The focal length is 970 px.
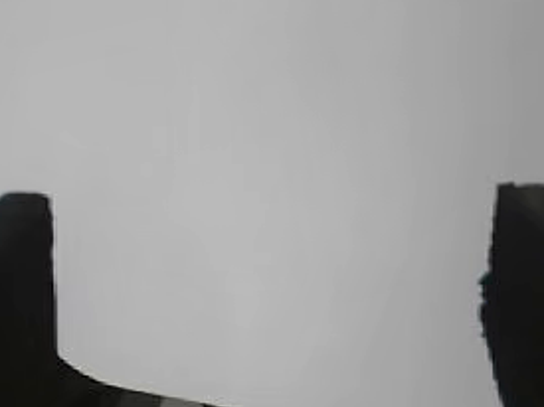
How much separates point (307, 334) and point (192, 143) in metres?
0.085

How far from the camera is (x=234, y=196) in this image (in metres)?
0.371

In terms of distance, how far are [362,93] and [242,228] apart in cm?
6.9

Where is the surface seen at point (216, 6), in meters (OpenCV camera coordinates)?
(-0.021, -0.073, 0.358)

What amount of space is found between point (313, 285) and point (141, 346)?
0.071 metres

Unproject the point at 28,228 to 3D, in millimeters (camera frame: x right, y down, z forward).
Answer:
(-27, 3, 110)

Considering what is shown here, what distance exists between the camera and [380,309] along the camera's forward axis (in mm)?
374

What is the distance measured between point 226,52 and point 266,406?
13.6 cm

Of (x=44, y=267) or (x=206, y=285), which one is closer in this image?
(x=44, y=267)

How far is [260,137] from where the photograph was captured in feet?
1.200

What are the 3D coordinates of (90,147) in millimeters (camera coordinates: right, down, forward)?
(-70, -22, 373)

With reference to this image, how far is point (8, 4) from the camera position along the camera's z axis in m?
0.365

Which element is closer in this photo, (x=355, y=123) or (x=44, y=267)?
(x=44, y=267)

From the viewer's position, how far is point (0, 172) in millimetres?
379

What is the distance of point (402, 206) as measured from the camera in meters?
0.366

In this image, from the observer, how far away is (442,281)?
0.370 meters

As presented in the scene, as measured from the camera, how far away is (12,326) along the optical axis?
0.107 meters

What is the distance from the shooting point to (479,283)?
0.368 meters

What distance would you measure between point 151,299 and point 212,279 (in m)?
0.025

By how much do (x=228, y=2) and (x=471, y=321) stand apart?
149 mm

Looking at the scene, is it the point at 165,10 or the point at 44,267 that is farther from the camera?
the point at 165,10
